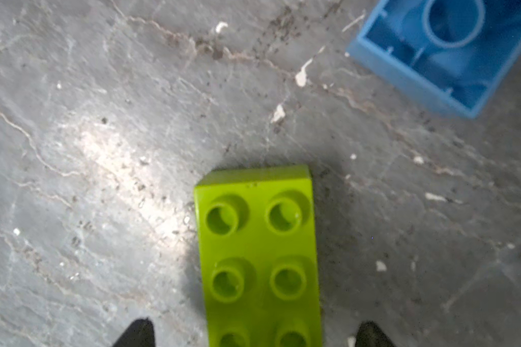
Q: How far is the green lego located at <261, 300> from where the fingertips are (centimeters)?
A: 1.1 cm
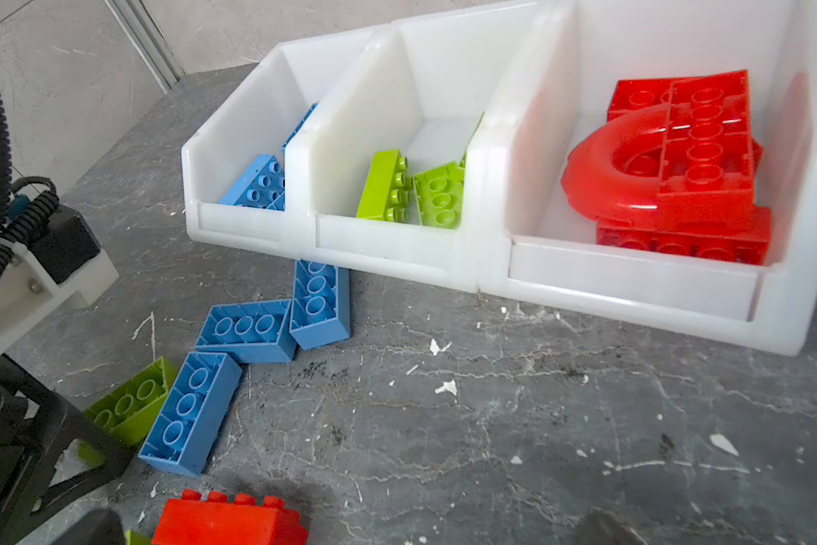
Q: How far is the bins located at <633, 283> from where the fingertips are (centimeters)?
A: 16.1 cm
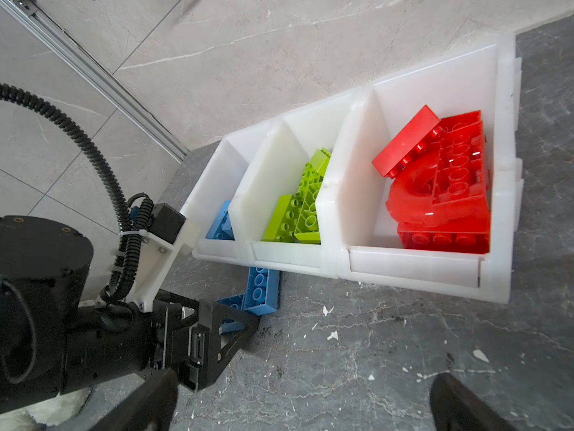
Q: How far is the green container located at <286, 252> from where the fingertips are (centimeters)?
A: 17.1 cm
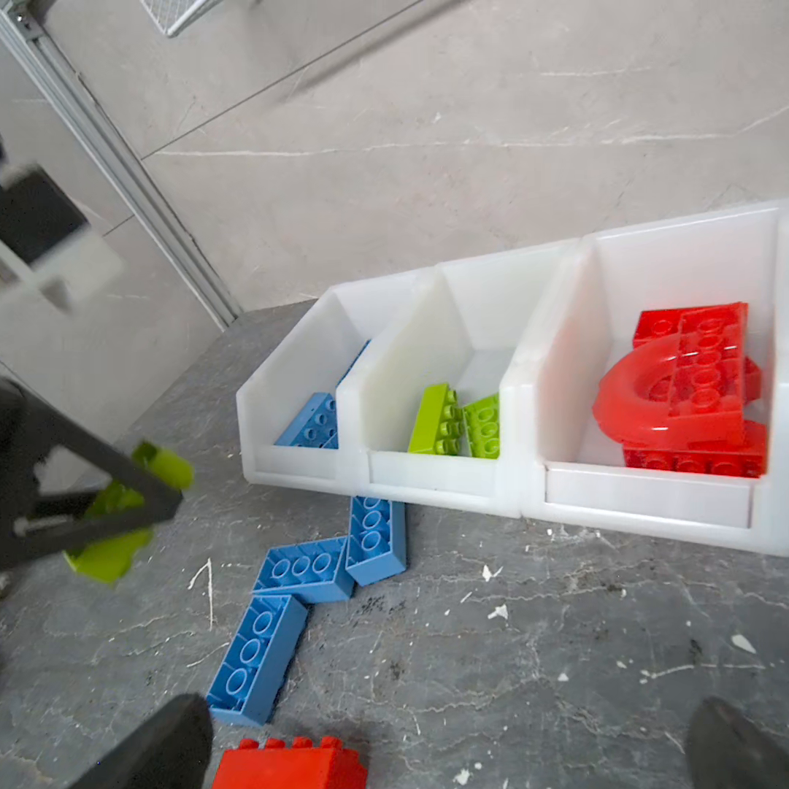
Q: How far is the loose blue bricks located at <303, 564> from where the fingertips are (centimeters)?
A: 24.2 cm
